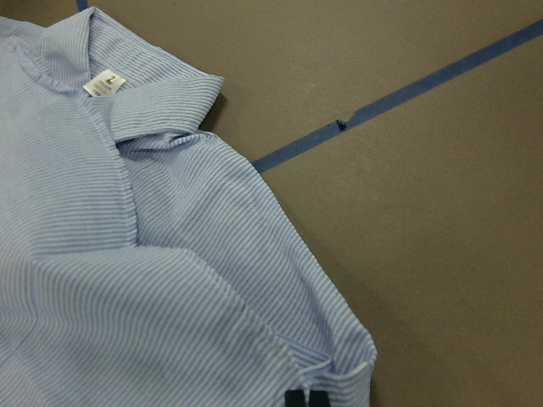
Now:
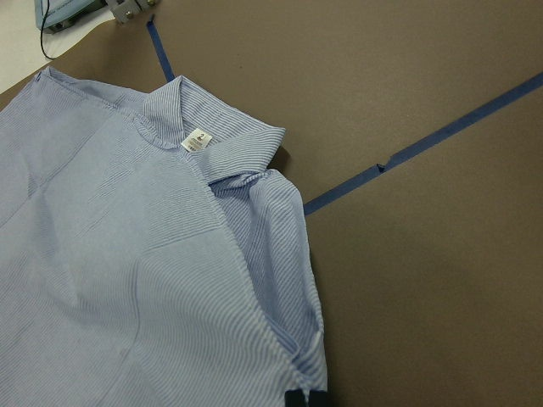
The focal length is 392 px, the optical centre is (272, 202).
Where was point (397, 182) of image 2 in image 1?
[362, 143]
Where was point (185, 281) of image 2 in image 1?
[49, 261]
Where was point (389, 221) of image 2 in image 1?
[350, 191]
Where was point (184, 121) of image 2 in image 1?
[91, 61]
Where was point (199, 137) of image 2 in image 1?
[109, 80]
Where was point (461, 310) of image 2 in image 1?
[445, 310]
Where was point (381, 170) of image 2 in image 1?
[342, 127]
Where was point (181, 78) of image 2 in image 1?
[94, 10]
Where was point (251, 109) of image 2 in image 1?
[181, 51]
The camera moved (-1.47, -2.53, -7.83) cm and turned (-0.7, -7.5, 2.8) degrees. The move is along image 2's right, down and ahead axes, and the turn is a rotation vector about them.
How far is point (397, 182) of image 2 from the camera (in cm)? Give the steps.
Match in image 1: (362, 143)
Lens distortion: small
Without the rotation = (362, 143) rotated by (0.7, 7.5, -2.8) degrees = (415, 130)
Disparity in y = 130 - 182 = -52 px
Pixels from centre = 130 - 202 = -72 px
Depth = (focal length * move down - pixels from centre * move ahead) / disparity = (392 * (-2.53) - (-72) * (-7.83)) / (-52) = (-991.76 - 563.76) / (-52) = -1555.52 / (-52) = 29.9 cm
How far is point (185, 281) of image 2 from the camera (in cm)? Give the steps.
Match in image 1: (49, 261)
Lens distortion: small
Without the rotation = (49, 261) rotated by (0.7, 7.5, -2.8) degrees = (116, 262)
Disparity in x = 116 - 185 = -69 px
Pixels from centre = 116 - 272 = -156 px
Depth = (focal length * move right - pixels from centre * move ahead) / disparity = (392 * (-1.47) - (-156) * (-7.83)) / (-69) = (-576.24 - 1221.48) / (-69) = -1797.72 / (-69) = 26.1 cm
